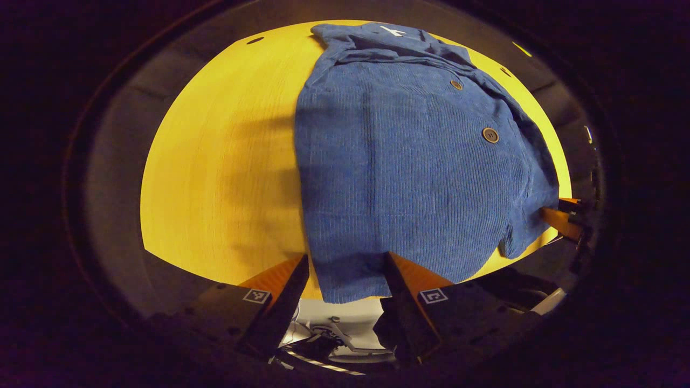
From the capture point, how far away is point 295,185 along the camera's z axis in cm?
14.5

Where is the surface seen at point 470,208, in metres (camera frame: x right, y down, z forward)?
(0.119, 0.010, 0.131)

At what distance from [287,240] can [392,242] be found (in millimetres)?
93

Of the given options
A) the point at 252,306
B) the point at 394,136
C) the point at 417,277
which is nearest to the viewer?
the point at 252,306

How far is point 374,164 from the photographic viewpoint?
137 millimetres

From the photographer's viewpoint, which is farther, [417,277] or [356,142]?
[356,142]

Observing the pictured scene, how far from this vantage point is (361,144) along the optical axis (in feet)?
0.452

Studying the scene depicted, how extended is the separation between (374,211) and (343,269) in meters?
0.065

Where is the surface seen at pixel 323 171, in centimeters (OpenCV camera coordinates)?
(-1.8, -2.6, 14.1)

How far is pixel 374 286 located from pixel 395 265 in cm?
4.3

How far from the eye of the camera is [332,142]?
14.0 cm

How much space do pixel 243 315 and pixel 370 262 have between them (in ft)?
0.371

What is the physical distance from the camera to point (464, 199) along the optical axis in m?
0.133

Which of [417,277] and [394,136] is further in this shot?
[394,136]

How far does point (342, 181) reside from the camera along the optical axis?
140mm

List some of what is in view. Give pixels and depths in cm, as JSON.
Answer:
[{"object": "blue corduroy buttoned garment", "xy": [409, 161], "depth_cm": 13.7}]

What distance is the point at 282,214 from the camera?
0.146 m

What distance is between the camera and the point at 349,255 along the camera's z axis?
0.140 meters
